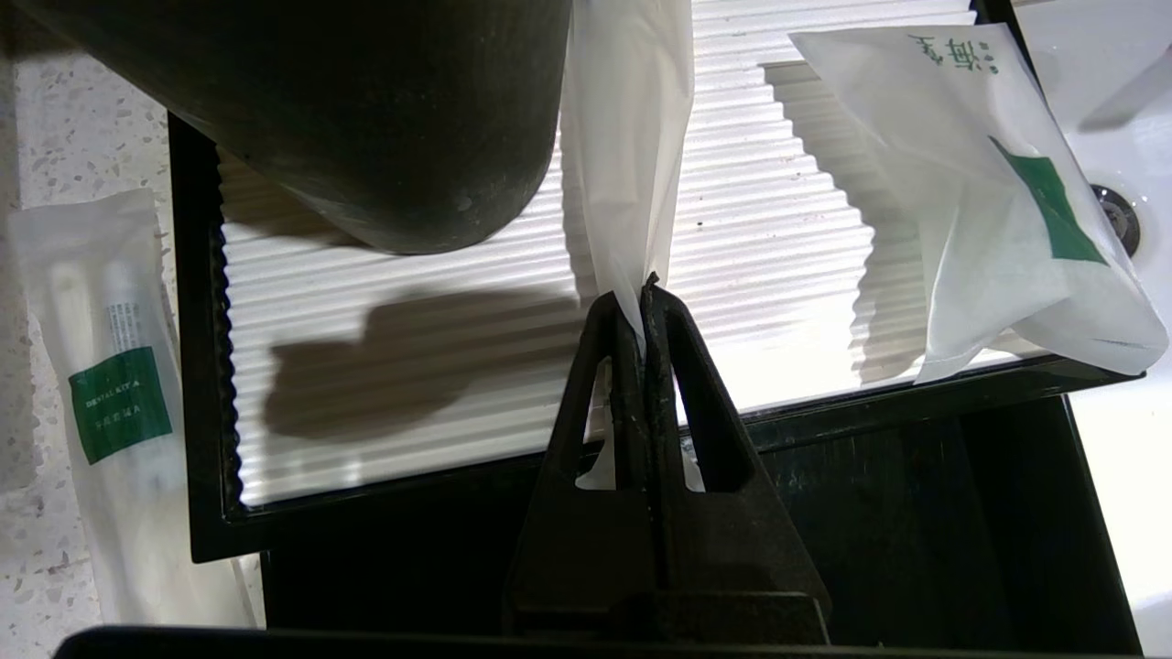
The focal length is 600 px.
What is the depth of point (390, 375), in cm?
12.9
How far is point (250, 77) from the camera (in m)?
0.060
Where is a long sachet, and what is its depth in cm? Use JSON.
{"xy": [627, 138], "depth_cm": 12.7}
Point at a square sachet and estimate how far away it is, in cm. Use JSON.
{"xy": [989, 200], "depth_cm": 11.2}
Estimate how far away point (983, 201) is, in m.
0.113
